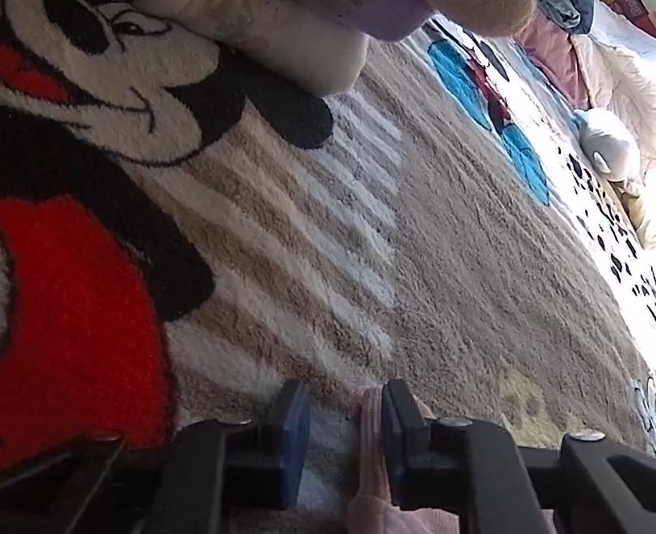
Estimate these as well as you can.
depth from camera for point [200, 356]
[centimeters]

14.4 cm from the camera.

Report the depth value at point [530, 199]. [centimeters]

Looks like 46.3 cm.

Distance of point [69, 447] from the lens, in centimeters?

Roughly 8.8 cm from the viewpoint.

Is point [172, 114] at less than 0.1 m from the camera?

No.

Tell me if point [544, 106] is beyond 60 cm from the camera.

Yes.

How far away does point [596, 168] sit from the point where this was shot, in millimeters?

Depth: 902 mm.

